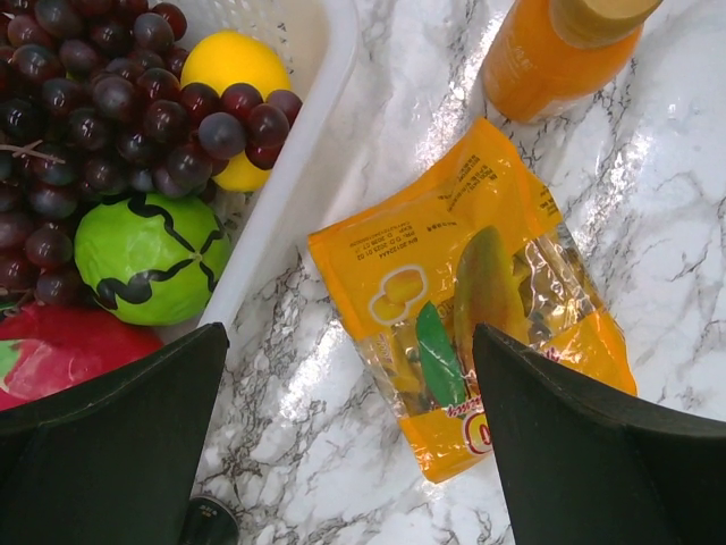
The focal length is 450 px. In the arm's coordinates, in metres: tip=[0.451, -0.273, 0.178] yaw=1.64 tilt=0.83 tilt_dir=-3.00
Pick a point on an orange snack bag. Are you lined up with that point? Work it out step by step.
Orange snack bag: at (477, 295)
Where the gripper would land if it went straight down: (367, 306)
Error right in the image: about 0.057 m
Error up in the image: about 0.006 m
Image right, in the arm's axes = (cos(yaw), sin(yaw)) = (cos(1.64), sin(1.64)) = (-0.069, 0.998)
Image up, in the arm's axes = (-sin(yaw), cos(yaw)) = (-0.998, -0.069)
Move = error right * image right + error up * image up = 0.057 * (-0.069, 0.998) + 0.006 * (-0.998, -0.069) = (-0.010, 0.056) m
New position = tip + move = (0.451, -0.273) + (-0.010, 0.056) = (0.441, -0.217) m
Length of the move = sqrt((-0.010)^2 + 0.056^2) = 0.057 m
Lined up (within 0.02 m)? 0.057 >= 0.02, so no
